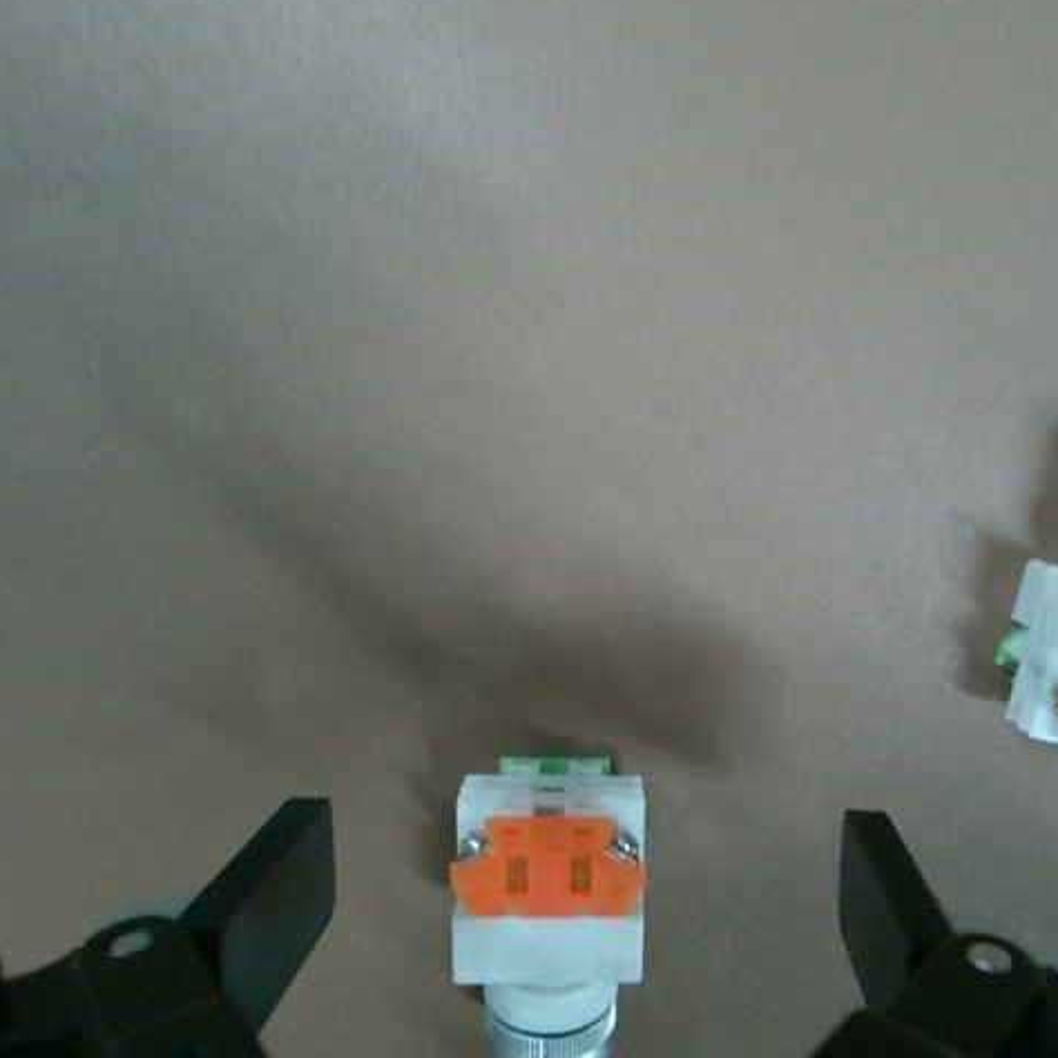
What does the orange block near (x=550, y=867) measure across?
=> about 18 mm
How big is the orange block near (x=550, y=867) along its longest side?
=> about 34 mm
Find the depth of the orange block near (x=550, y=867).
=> about 156 mm
